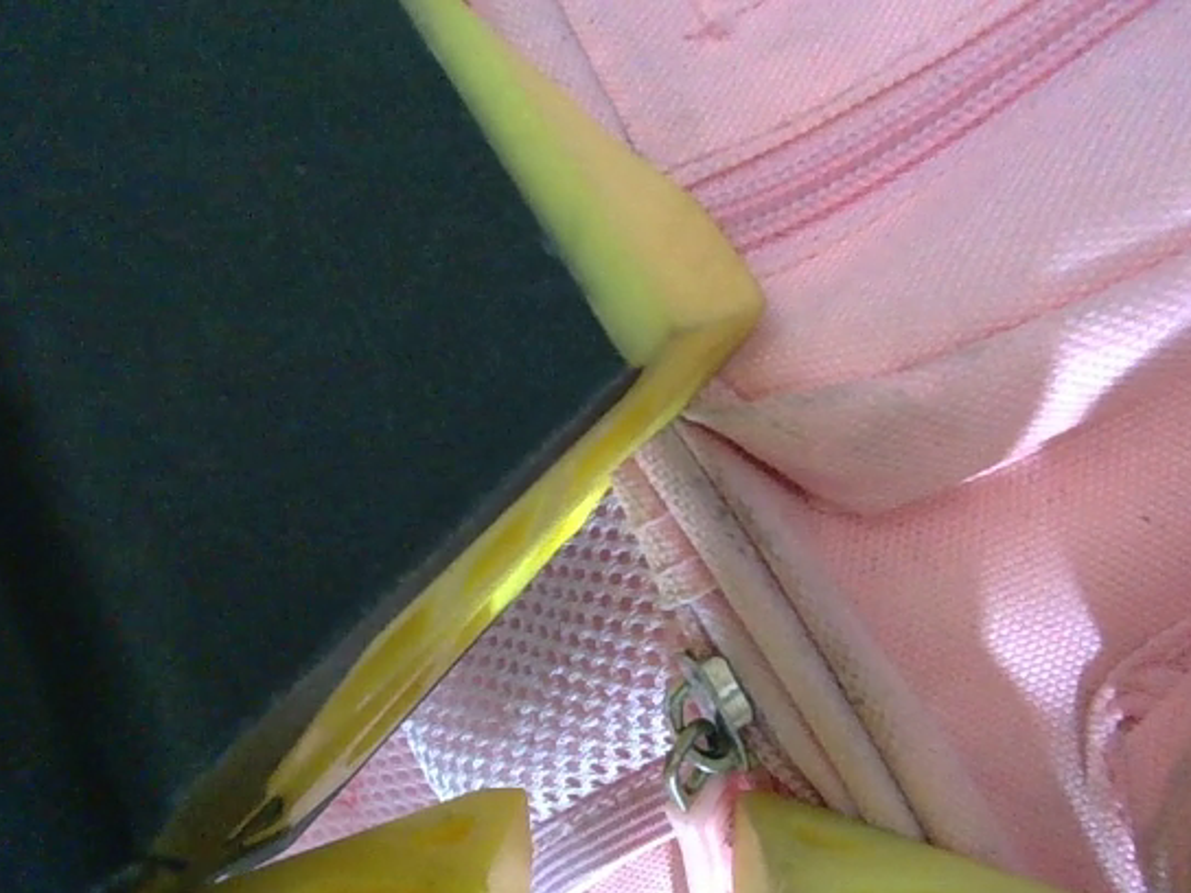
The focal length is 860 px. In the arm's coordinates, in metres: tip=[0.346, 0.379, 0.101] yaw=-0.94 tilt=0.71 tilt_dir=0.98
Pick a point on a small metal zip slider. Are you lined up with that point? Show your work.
Small metal zip slider: pixel (703, 721)
Spot straight below the gripper: (649, 827)
Error right in the image ≈ 0.008 m
Error up in the image ≈ 0.011 m
Image right, in the arm's axes = (cos(yaw), sin(yaw)) = (cos(-0.94), sin(-0.94)) = (0.590, -0.808)
Image up, in the arm's axes = (-sin(yaw), cos(yaw)) = (0.808, 0.590)
Move = error right × image right + error up × image up = 0.008 × (0.590, -0.808) + 0.011 × (0.808, 0.590) = (0.014, 0.000) m
Goal = tip + move = (0.346, 0.379) + (0.014, 0.000) = (0.360, 0.379) m
Length of the move = √(0.014² + 0.000²) = 0.014 m
Lined up (within 0.02 m)? 0.014 < 0.02, so yes
